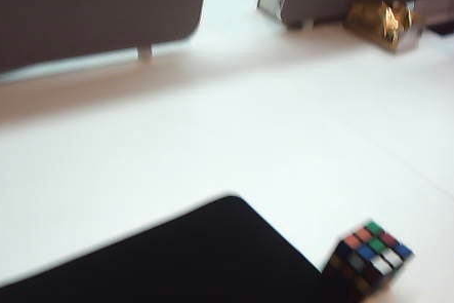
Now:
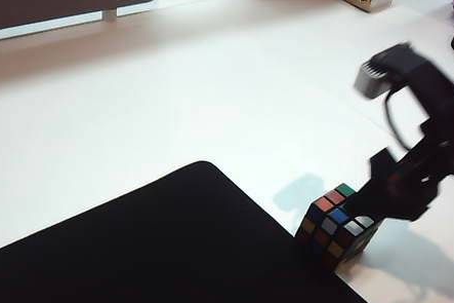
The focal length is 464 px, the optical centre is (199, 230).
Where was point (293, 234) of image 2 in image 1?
[320, 269]
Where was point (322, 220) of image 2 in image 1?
[350, 256]
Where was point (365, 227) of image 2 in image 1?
[393, 266]
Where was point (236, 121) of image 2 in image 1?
[263, 157]
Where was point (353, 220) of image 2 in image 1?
[381, 258]
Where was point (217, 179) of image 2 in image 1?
[246, 212]
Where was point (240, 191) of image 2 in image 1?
[266, 225]
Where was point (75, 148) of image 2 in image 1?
[108, 179]
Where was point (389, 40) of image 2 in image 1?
[415, 82]
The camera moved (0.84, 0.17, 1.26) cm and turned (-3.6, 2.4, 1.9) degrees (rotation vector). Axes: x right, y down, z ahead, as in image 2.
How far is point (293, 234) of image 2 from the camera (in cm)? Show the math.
Same point in image 1: (320, 269)
Lens distortion: small
With the camera's turn undone = (320, 269) rotated by (3.6, -2.4, -1.9) degrees = (300, 236)
Shift in x = 300 - 293 = 7 px, too small to triangulate
Estimated depth: about 51.8 cm
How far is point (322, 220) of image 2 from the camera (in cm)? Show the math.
Same point in image 1: (350, 256)
Lens distortion: small
With the camera's turn undone = (350, 256) rotated by (3.6, -2.4, -1.9) degrees = (329, 222)
Shift in x = 329 - 322 = 7 px, too small to triangulate
Estimated depth: about 47.0 cm
